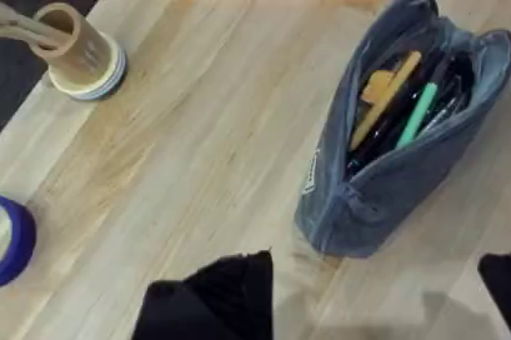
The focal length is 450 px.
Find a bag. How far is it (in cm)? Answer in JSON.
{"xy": [379, 188], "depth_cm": 35.0}
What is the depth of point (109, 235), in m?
0.457
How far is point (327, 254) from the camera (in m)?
0.411
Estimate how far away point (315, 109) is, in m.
0.452
